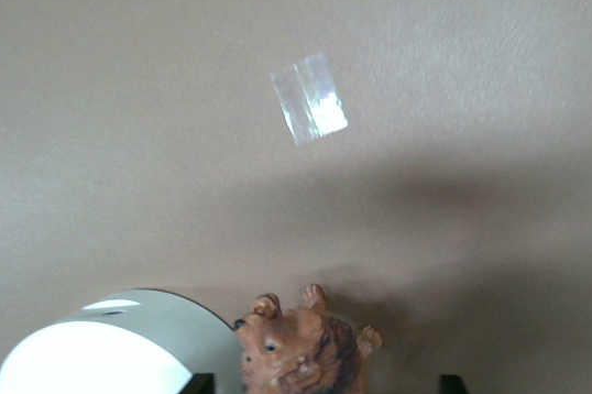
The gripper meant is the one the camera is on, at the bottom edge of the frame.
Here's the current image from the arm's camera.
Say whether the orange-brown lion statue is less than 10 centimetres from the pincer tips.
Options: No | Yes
Yes
